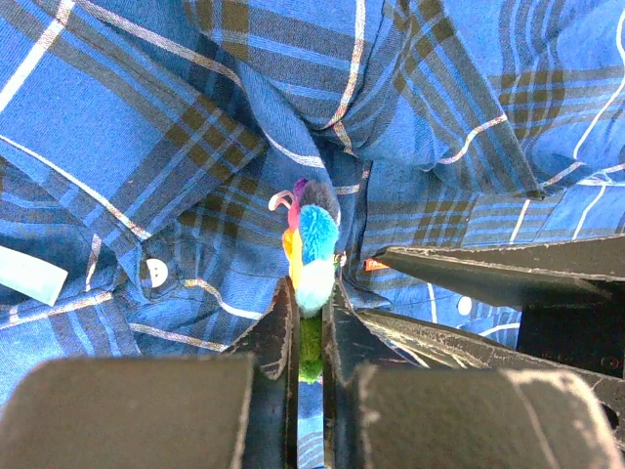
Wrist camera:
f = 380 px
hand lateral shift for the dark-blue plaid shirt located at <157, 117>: left 5.4 cm
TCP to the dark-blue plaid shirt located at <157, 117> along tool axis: 3.5 cm
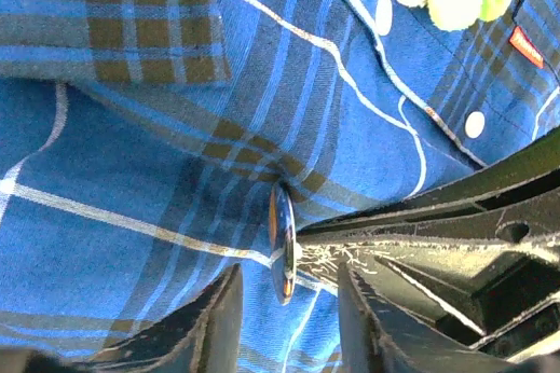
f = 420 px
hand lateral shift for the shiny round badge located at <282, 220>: left 0.3 cm
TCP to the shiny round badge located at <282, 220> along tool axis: 1.2 cm
